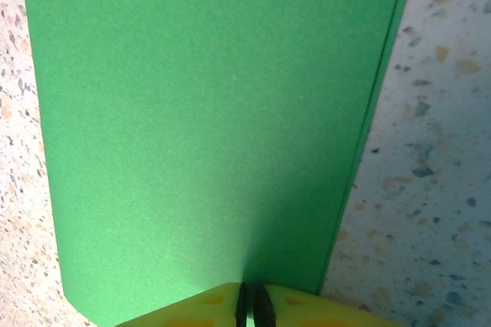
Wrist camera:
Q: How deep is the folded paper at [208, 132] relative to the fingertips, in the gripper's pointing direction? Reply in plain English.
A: Depth-wise, along the approach, the folded paper at [208, 132] lies in front of the fingers by 0.008 meters.
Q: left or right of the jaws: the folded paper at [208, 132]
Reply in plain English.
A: To reach the folded paper at [208, 132], the hand has to go left.
